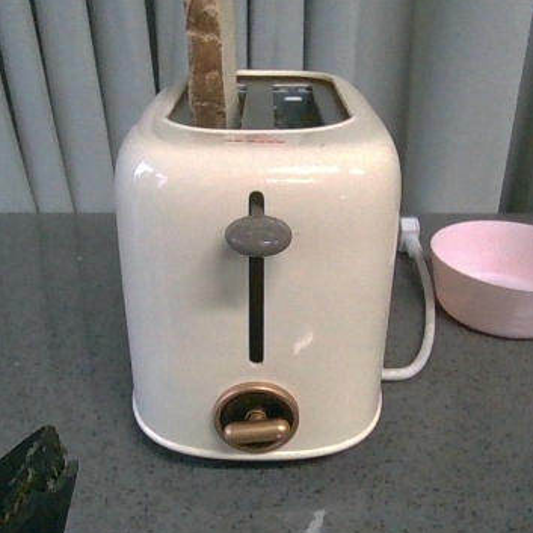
The gap from the gripper tips to the toaster seen at (257, 227) is around 12.7 cm.
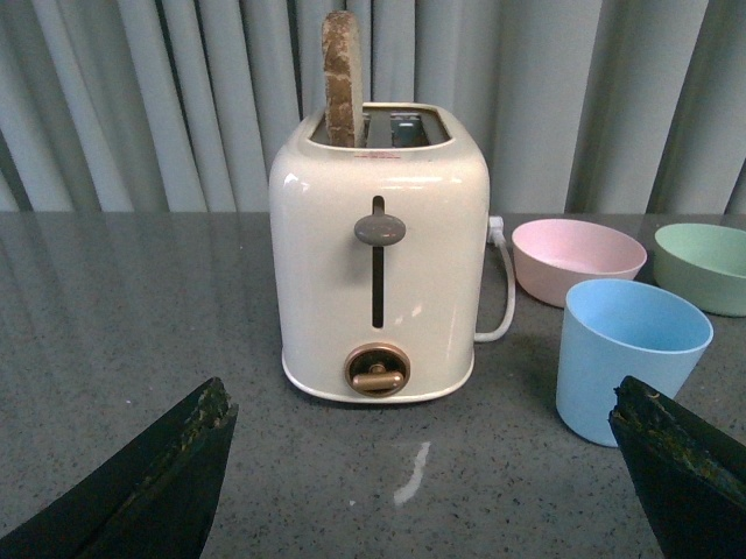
The gap from the gripper tips to the bread slice seen at (340, 34) is around 25.3 cm.
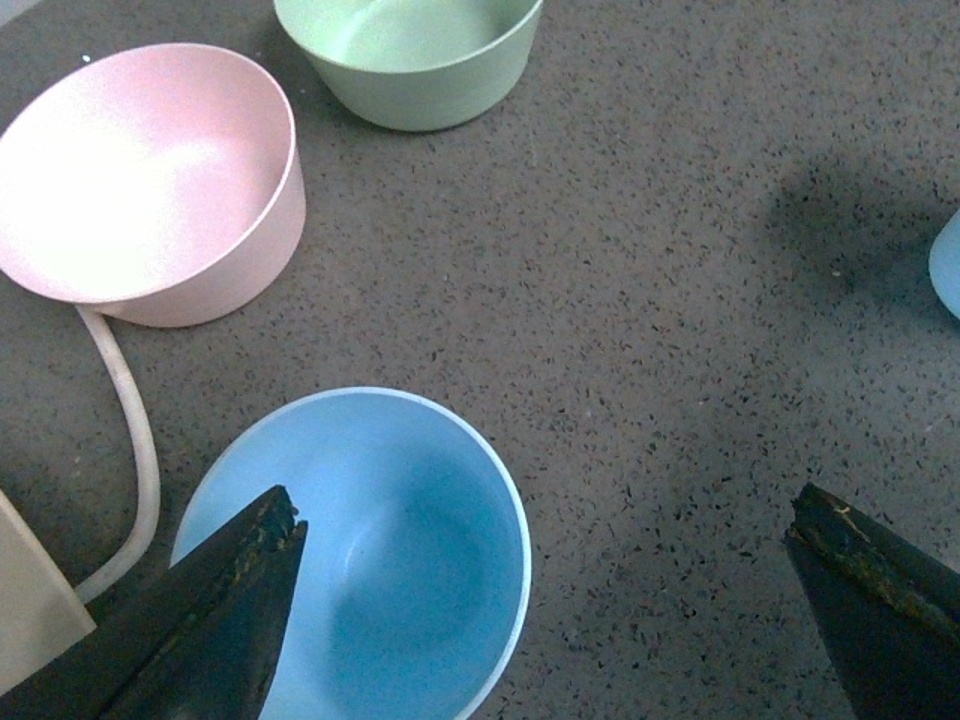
The gap from the gripper tips to the blue cup seen at (411, 596) is around 11.8 cm.
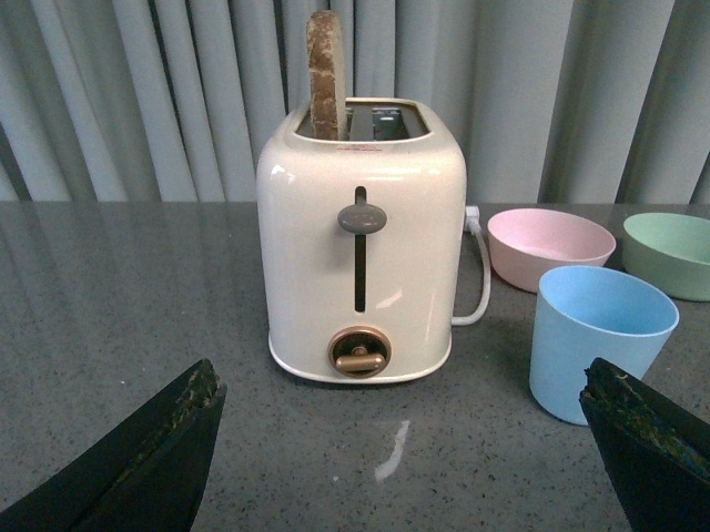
The gap from the gripper tips to the toaster seen at (361, 213) is around 12.7 cm.
